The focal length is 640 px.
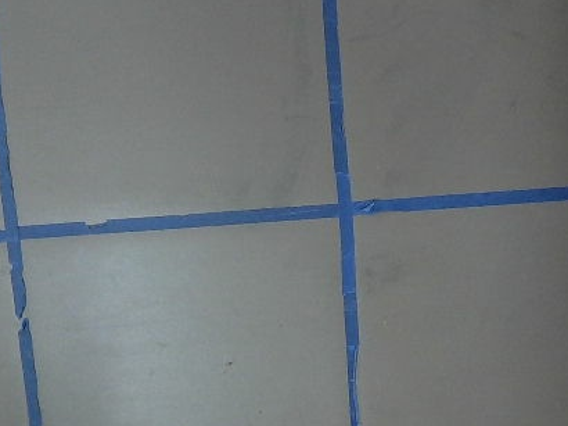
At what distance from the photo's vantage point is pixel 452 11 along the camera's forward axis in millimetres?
443

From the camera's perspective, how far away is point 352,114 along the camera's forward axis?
45.6 centimetres

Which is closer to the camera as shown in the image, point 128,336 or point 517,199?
point 517,199

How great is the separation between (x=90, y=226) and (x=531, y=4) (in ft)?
1.150

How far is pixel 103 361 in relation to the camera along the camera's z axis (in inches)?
19.23

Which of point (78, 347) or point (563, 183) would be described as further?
point (78, 347)

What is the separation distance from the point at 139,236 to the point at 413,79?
22.7cm

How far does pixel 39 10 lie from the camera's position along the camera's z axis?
0.464m

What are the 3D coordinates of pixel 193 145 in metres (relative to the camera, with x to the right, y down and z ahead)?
(-0.065, -0.049, 0.466)

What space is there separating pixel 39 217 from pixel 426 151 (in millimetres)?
284

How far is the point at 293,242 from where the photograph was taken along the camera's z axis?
46.9 centimetres

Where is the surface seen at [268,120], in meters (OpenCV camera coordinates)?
(-0.011, -0.066, 0.461)

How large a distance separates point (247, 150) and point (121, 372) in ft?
0.628

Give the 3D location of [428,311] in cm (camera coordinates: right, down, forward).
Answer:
(10.6, 7.2, 46.7)

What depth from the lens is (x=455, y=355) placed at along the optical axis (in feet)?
1.540

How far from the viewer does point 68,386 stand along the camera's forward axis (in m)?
0.492

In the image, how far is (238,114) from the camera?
46.2 centimetres

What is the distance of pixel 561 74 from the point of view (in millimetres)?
442

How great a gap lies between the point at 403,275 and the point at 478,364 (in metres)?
0.087

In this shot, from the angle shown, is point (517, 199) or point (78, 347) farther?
point (78, 347)

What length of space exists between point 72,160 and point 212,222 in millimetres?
110
